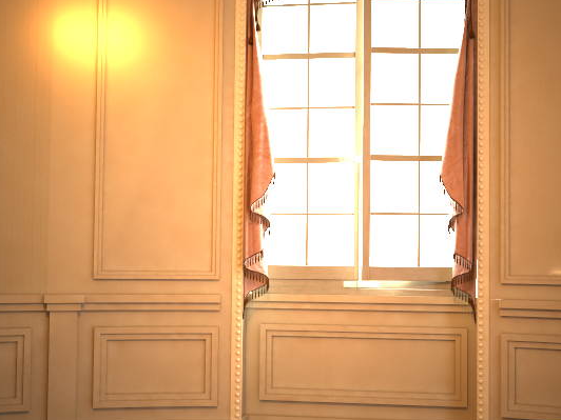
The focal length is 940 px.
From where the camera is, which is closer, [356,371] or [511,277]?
[511,277]

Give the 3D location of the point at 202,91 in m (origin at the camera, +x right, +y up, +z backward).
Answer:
(-0.44, 0.68, -5.34)

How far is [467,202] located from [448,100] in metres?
0.68

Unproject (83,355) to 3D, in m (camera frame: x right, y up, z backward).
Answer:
(-1.08, -0.80, -5.16)

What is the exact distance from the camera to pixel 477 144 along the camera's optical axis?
5102 mm

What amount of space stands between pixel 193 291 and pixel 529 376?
6.21 feet

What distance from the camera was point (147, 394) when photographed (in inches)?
205

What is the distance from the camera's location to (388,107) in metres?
5.36

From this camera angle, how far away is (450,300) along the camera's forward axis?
528cm

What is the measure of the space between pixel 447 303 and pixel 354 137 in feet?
3.61

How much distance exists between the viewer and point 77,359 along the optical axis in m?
5.15

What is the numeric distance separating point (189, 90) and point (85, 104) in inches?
22.9

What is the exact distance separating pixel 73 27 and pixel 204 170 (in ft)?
3.50

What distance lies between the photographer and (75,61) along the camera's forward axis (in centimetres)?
522

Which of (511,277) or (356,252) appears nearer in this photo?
(511,277)

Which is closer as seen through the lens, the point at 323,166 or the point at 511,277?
the point at 511,277

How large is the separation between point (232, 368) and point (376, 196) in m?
1.28

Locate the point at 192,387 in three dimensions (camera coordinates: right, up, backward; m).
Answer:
(-0.49, -1.00, -5.25)

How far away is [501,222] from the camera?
4982 mm

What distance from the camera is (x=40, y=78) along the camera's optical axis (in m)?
5.16

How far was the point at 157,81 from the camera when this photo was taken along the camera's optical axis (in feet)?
17.4
